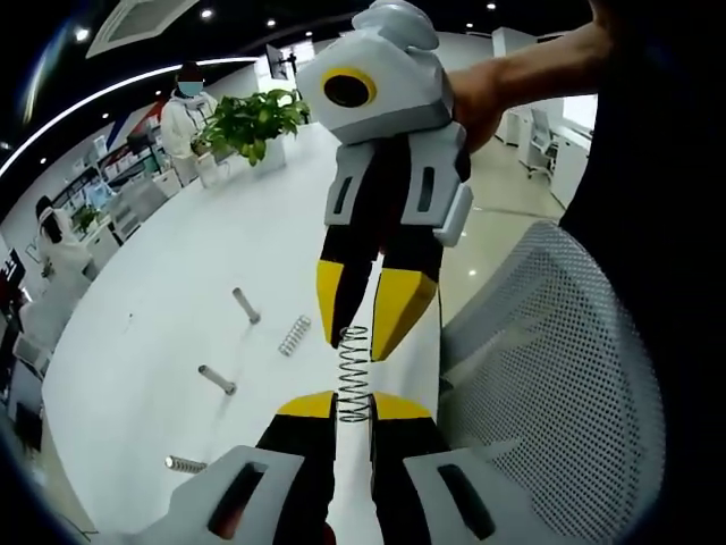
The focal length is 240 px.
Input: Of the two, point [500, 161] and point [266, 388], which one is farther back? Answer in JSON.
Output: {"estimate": "point [500, 161]"}
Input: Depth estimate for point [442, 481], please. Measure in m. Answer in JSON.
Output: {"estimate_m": 0.04}
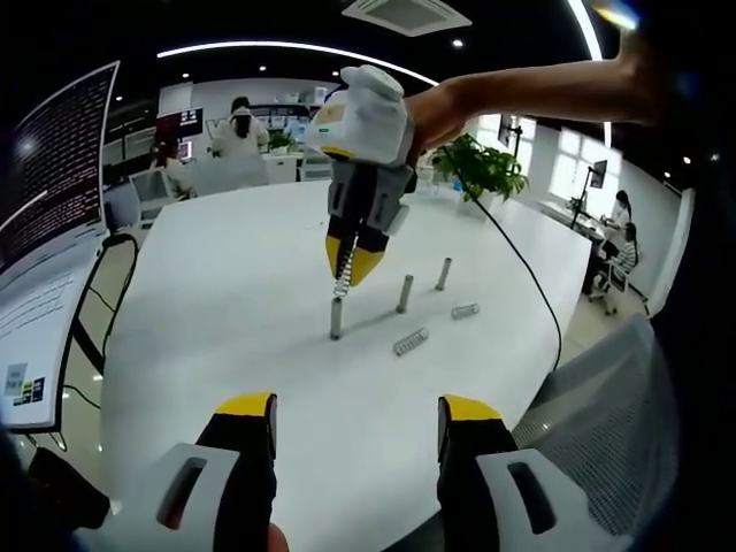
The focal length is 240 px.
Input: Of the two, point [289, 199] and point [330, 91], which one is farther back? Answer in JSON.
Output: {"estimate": "point [330, 91]"}
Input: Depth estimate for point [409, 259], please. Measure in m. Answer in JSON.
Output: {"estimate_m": 0.49}
